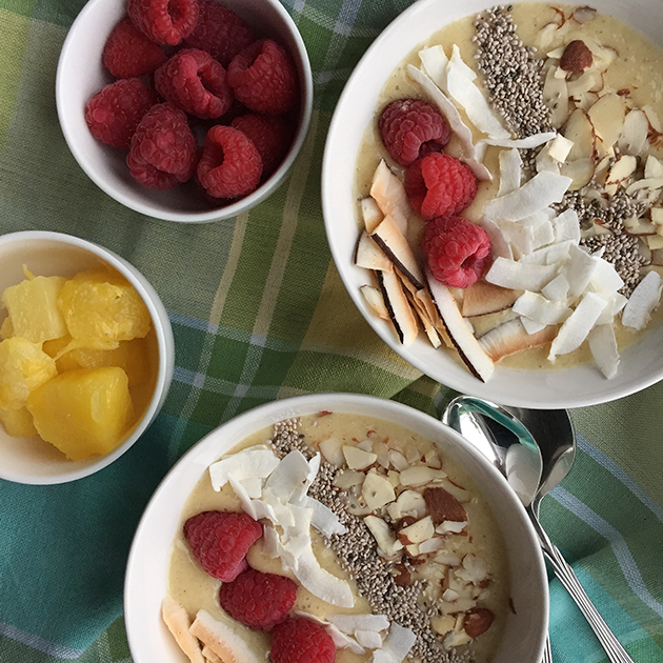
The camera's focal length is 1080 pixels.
Input: How wide is the coconut flake near <529, 197> where the fingers would close on it? (in millimeters) Digits only.
Output: 8
Input: gripper aperture needed for the raspberry near <162, 148>? (in millimeters) Digits only.
Output: 18
Input: Measured side to side, is the yellow pineapple piece near <83, 410> larger than 60 mm?
Output: No.
Input: What's the span of the shaved coconut chip near <451, 122> along its longest direction? (in millimeters) Digits only.
Output: 40
Input: What is the true length of the coconut flake near <529, 197>, not its size in pixels? (in millimeters) Digits only.
Output: 26
Input: What's the z-distance of the shaved coconut chip near <451, 122> from the camera? (in millimeters) Digits only.
Output: 308
